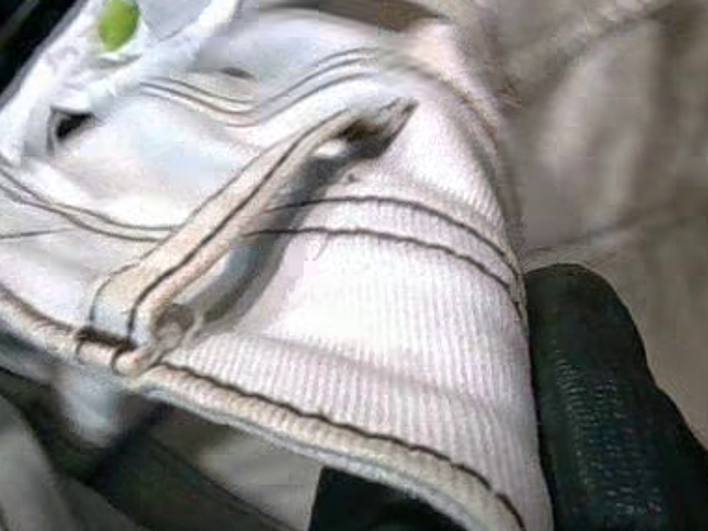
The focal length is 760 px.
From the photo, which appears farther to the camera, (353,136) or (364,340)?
(353,136)

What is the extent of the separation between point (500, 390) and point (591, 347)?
0.011 metres

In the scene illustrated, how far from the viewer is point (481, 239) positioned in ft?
0.241

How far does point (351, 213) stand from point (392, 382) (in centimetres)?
2.5

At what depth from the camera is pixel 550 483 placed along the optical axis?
0.060 metres

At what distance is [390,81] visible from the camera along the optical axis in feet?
0.326

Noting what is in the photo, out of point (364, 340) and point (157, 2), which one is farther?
point (157, 2)

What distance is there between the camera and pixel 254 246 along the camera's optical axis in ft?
0.279

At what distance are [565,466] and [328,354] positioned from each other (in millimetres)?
22

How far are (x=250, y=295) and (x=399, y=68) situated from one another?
0.041 meters

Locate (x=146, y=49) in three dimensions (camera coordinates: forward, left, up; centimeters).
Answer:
(62.0, 16.6, 17.5)

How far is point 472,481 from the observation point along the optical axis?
5.6cm

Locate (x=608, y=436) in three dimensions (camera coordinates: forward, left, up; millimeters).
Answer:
(60, -21, -14)

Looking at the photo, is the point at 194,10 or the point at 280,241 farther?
the point at 194,10

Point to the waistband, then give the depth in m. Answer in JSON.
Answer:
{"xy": [403, 395], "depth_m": 0.060}

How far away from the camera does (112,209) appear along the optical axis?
0.442ft

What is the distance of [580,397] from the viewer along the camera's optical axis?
63 millimetres

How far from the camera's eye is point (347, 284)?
0.238 feet
